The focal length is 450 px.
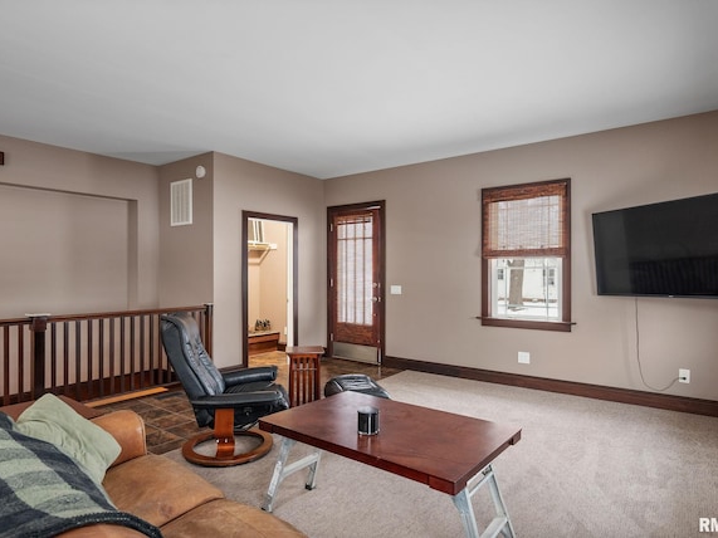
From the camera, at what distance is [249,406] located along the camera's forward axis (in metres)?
2.88

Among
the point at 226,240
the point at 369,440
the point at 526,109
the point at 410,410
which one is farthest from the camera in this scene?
the point at 226,240

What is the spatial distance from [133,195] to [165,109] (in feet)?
7.10

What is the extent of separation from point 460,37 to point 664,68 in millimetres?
1605

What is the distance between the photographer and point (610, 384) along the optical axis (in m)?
4.58

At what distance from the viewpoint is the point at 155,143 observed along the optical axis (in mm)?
5037

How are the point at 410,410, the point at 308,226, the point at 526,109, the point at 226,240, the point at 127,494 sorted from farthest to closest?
1. the point at 308,226
2. the point at 226,240
3. the point at 526,109
4. the point at 410,410
5. the point at 127,494

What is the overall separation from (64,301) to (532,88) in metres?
5.50

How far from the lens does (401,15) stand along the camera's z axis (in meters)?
2.57

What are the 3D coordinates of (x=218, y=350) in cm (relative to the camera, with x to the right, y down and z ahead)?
(-169, 97, 541)

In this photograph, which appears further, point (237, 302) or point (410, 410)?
point (237, 302)

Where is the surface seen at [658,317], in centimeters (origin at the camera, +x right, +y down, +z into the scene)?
(285, 46, 432)

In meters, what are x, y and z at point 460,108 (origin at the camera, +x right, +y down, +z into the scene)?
(0.91, -1.43, 4.03)

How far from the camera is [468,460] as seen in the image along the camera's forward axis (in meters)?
1.98

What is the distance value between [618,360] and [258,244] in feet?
17.3

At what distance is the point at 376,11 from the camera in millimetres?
2526

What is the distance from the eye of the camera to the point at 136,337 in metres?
5.86

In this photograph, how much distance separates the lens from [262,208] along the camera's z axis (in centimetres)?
596

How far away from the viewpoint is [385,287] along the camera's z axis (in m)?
6.28

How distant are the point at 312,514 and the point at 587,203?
13.1 ft

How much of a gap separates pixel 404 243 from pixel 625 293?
2.70m

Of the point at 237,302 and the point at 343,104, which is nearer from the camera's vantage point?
the point at 343,104

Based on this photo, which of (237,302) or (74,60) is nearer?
(74,60)
